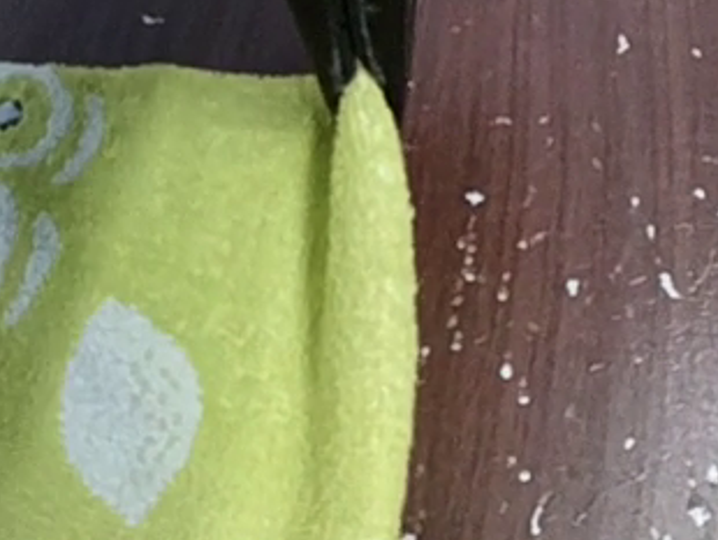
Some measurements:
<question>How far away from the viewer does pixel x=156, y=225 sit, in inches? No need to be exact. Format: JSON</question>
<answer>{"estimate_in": 6}</answer>
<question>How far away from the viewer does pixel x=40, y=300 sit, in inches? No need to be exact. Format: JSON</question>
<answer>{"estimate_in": 6}</answer>
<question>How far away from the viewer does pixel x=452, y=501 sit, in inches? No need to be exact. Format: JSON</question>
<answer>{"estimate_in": 5}</answer>
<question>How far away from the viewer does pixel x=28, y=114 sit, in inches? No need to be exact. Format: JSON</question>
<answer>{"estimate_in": 7}</answer>
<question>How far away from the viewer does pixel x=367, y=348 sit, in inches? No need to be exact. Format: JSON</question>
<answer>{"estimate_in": 5}</answer>
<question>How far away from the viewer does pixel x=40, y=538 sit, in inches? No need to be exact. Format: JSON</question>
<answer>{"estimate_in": 5}</answer>
